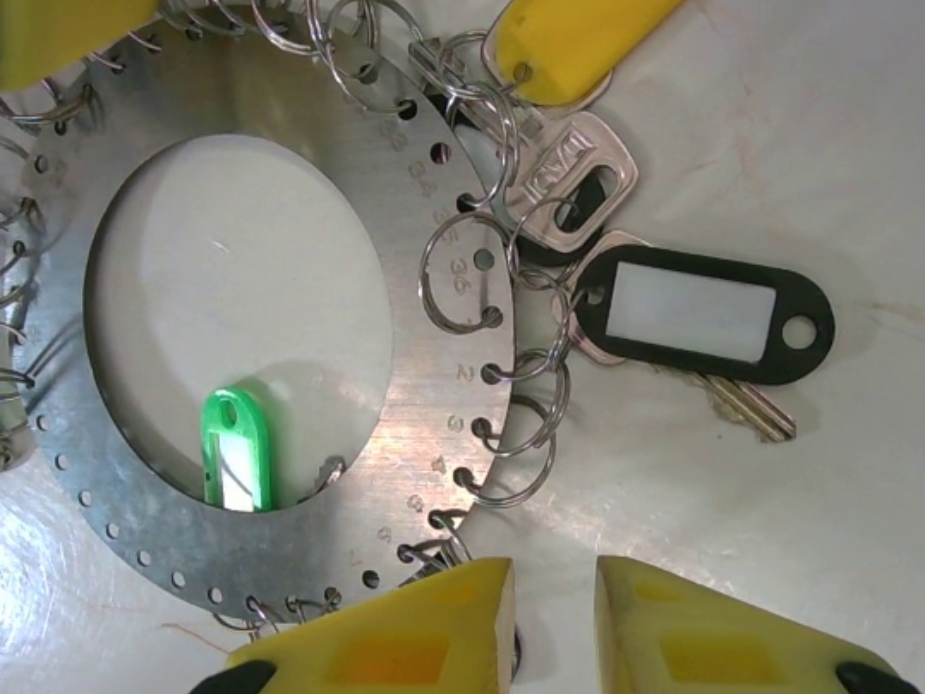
The black-framed label tag sits 13 centimeters from the camera.
The black-framed label tag has a width of 2 centimeters.
Taking its longest dimension, the black-framed label tag measures about 5 centimeters.
